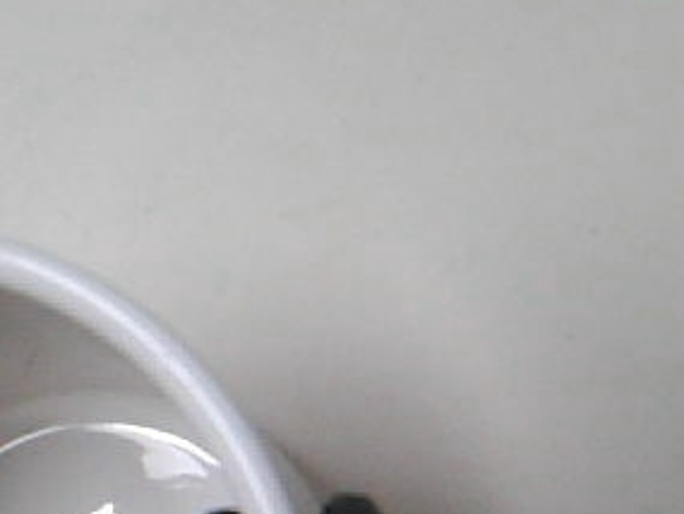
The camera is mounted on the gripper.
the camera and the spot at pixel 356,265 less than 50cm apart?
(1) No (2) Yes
2
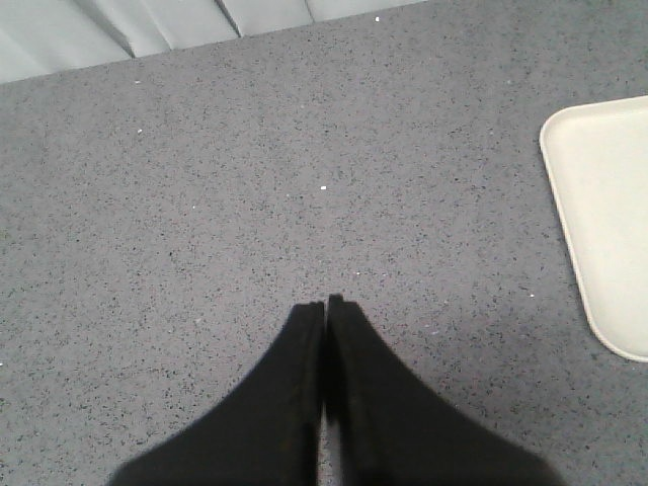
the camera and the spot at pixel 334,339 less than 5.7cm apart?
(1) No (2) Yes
1
